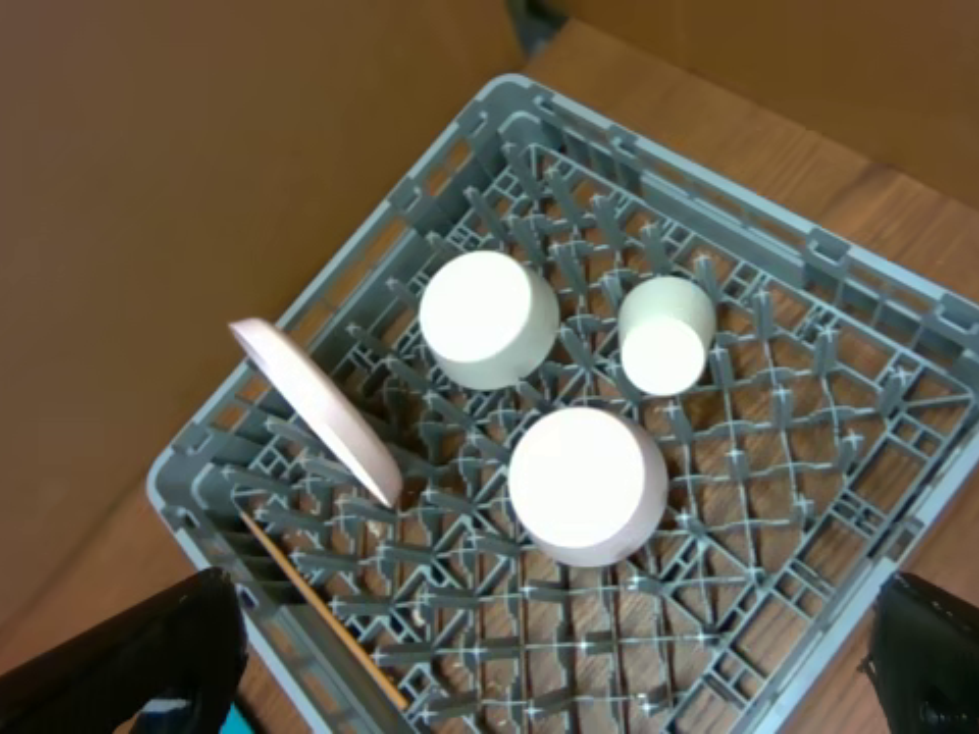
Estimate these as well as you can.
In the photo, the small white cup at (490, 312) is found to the left of the gripper.
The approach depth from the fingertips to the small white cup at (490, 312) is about 42.7 cm.
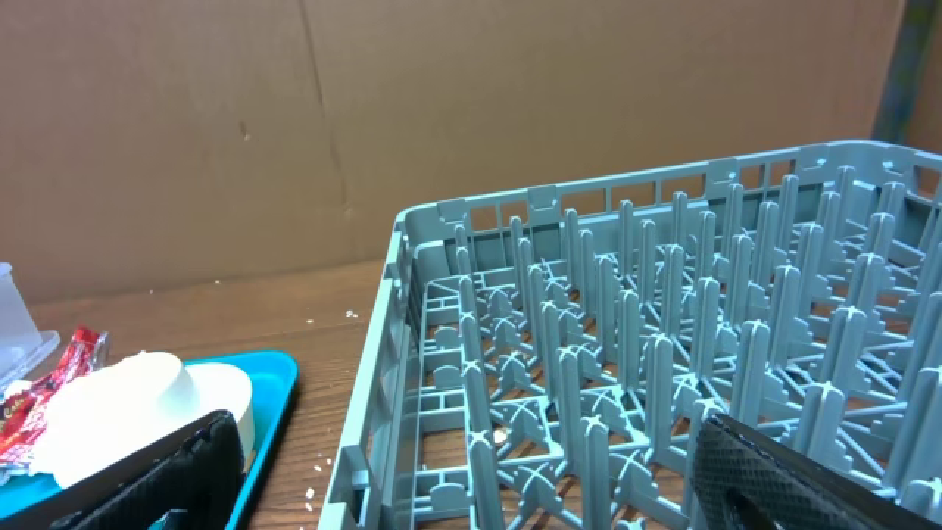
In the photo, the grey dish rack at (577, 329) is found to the right of the gripper.
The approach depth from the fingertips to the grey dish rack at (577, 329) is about 26.5 cm.
